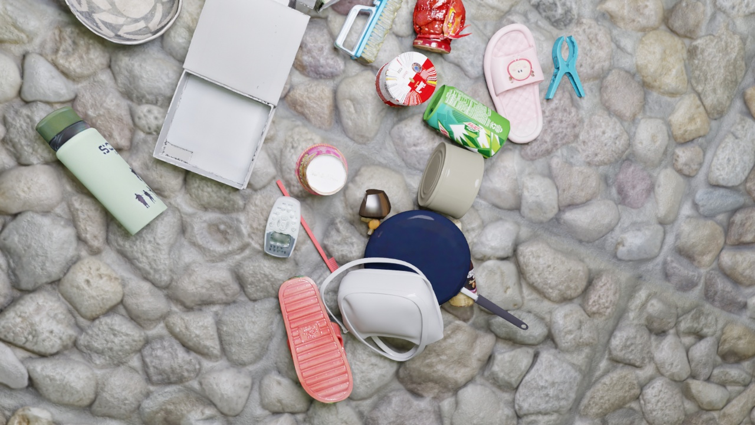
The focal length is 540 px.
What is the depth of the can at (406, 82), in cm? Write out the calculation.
Edge pixels: (375, 79), (437, 79)
Physical size: about 10.8 cm
Size in the image = 437 - 375 = 62 px
Distance from the camera = focal length * physical size / size in the image = 540 * 10.8 / 62 = 94.1 cm
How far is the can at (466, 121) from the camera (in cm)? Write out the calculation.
Edge pixels: (430, 99), (503, 144)
Physical size: about 15.8 cm
Size in the image = sqrt((503 - 430)^2 + (144 - 99)^2) = 86 px
Distance from the camera = focal length * physical size / size in the image = 540 * 15.8 / 86 = 99.2 cm
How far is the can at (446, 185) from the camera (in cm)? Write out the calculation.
Edge pixels: (462, 148), (440, 213)
Physical size: about 12.5 cm
Size in the image = sqrt((462 - 440)^2 + (213 - 148)^2) = 69 px
Distance from the camera = focal length * physical size / size in the image = 540 * 12.5 / 69 = 97.8 cm
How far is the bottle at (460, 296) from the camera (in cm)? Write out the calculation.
Edge pixels: (459, 220), (458, 307)
Physical size: about 17.0 cm
Size in the image = sqrt((459 - 458)^2 + (307 - 220)^2) = 87 px
Distance from the camera = focal length * physical size / size in the image = 540 * 17.0 / 87 = 105.5 cm
